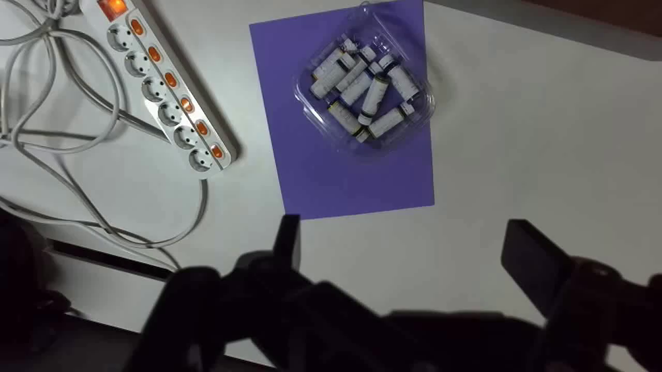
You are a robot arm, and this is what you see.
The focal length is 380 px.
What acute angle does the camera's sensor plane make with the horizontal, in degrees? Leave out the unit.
20
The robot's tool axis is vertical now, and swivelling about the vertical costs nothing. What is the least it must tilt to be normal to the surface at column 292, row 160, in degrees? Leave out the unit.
1
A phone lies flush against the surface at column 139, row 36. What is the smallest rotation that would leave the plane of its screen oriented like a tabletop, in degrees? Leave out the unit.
9
